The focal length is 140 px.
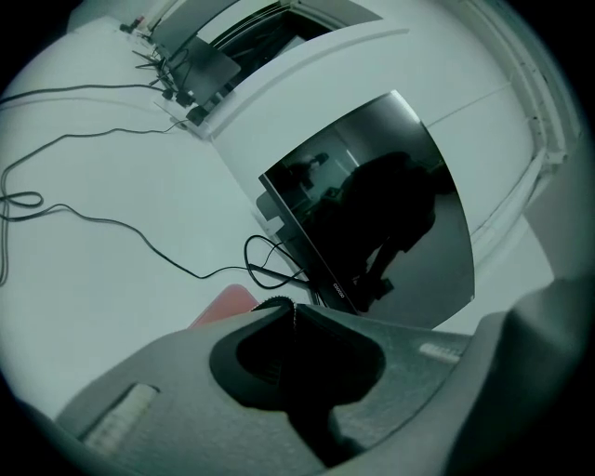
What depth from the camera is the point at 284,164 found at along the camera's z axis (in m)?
0.27

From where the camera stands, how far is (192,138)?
319 millimetres

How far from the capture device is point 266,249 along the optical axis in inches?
14.02

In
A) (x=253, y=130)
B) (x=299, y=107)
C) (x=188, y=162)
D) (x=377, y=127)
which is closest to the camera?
(x=377, y=127)

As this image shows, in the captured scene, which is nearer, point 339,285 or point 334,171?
point 334,171

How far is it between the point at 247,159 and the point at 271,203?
0.24 meters

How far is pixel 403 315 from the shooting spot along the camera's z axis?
0.29m

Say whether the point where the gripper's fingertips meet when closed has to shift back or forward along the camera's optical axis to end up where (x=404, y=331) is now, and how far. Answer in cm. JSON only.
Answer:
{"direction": "back", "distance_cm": 5.7}

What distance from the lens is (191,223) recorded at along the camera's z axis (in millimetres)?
207

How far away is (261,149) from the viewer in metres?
0.46

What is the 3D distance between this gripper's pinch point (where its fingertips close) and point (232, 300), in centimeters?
14.5

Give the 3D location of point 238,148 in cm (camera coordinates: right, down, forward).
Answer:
(-21.7, -33.9, 47.2)

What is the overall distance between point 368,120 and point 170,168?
40.4 centimetres

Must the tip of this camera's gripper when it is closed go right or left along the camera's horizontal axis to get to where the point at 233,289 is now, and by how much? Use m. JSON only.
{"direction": "left", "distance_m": 0.108}

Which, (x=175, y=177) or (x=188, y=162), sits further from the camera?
(x=188, y=162)

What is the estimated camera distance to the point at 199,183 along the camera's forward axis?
0.886 feet

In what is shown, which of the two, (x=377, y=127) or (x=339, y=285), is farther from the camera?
(x=339, y=285)

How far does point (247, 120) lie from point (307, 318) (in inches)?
25.34

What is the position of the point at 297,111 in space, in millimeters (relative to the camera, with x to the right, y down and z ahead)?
(12, -448, 407)

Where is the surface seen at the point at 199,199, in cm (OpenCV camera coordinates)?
(-19.2, -7.4, 24.8)

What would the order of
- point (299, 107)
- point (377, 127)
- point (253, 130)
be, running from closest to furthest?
point (377, 127) → point (299, 107) → point (253, 130)

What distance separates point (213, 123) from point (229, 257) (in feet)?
1.95

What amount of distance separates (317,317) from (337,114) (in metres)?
0.58

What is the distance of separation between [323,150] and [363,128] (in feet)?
0.31

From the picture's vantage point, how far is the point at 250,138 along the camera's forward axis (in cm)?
45.6

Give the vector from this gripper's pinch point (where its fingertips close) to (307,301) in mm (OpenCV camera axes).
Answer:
(28, 137, 272)

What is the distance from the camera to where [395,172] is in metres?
0.23
